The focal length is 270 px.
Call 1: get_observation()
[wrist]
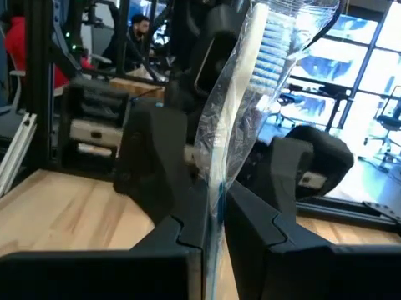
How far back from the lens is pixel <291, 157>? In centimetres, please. Somewhere near 16 cm.
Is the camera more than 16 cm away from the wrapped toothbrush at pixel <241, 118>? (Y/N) N
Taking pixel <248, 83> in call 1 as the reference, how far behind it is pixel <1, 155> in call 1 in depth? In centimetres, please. My estimate is 38 cm.
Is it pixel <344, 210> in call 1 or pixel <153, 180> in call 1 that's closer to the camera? Pretty sure it's pixel <153, 180> in call 1.
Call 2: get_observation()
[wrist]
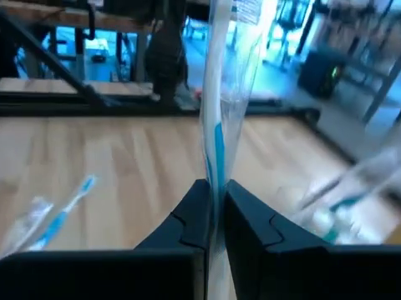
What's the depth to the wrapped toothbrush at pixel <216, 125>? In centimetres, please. 9 cm or so.
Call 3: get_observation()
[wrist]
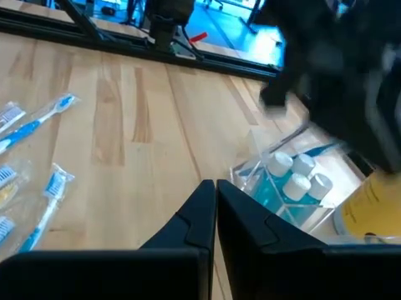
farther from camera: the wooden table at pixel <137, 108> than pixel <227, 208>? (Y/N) Y
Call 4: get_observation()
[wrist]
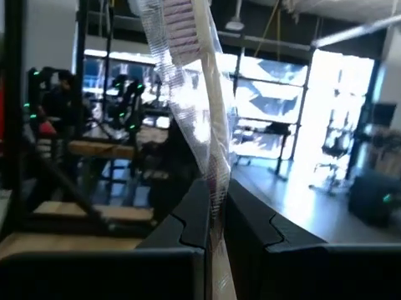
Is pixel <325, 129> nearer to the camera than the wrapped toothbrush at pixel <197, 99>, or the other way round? The wrapped toothbrush at pixel <197, 99>, I think.
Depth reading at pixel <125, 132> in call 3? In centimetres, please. Pixel <125, 132> in call 3 sits about 40 cm away.
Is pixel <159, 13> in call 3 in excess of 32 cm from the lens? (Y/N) Y
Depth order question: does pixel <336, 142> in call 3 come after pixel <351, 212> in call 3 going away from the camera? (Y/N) N
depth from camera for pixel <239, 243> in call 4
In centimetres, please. I'd say 8 cm.
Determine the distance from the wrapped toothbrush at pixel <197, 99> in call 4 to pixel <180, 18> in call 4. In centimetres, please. It comes to 3 cm.
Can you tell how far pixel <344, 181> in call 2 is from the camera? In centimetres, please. It's 35 cm away.
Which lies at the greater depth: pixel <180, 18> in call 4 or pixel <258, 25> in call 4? Probably pixel <258, 25> in call 4.
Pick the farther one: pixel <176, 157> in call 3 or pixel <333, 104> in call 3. Pixel <176, 157> in call 3 is the farther one.
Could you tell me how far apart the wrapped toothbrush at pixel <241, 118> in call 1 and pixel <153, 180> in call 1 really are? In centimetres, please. 6 cm or so.
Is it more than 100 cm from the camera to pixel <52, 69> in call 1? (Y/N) N
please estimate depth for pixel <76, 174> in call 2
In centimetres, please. Roughly 42 cm.
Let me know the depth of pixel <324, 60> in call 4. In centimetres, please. 434 cm, roughly.
